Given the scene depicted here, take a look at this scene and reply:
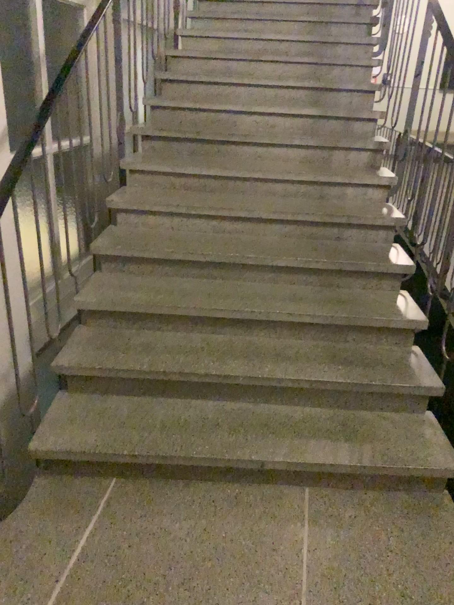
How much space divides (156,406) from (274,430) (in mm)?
499

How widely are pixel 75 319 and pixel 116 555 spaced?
1132mm

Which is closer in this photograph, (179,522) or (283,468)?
(179,522)

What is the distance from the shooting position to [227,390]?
7.32ft

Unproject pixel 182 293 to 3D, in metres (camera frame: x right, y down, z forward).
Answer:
(-0.21, -0.01, 2.37)

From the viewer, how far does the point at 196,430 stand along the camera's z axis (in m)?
1.98

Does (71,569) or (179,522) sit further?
(179,522)

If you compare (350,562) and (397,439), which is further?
(397,439)

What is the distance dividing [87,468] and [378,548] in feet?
3.58

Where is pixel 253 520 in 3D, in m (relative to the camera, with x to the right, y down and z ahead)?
(0.09, 0.79, 1.76)

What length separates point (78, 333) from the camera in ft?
7.56

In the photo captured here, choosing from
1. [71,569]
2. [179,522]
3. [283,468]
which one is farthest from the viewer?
[283,468]

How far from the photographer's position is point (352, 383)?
213 cm

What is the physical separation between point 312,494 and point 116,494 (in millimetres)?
727

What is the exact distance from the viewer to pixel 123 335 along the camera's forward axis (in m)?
2.26

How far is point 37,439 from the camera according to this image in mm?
1896

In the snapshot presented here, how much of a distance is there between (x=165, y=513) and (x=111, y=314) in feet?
3.27

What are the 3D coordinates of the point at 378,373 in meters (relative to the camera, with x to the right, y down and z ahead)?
(0.66, 0.33, 2.17)

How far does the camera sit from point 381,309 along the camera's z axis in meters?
2.35

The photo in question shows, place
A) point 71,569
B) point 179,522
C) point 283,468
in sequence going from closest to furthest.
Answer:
point 71,569
point 179,522
point 283,468

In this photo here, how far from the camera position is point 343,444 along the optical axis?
195 cm

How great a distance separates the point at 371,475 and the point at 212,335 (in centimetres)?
85

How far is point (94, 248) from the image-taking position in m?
2.58
